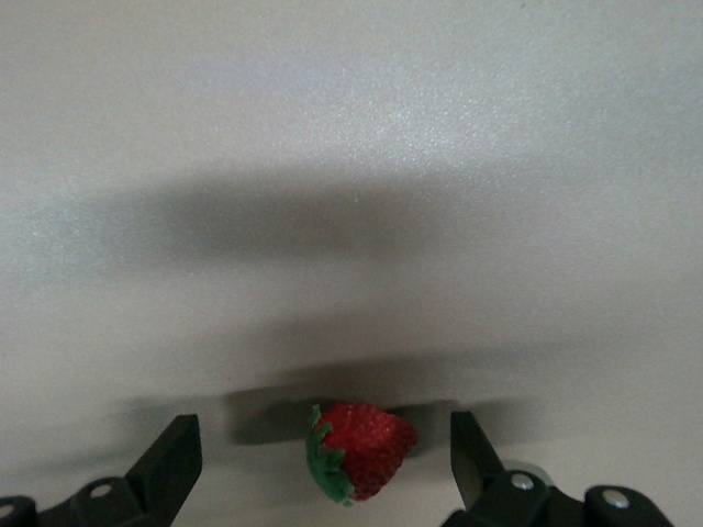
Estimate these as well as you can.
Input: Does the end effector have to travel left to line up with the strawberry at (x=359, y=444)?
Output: No.
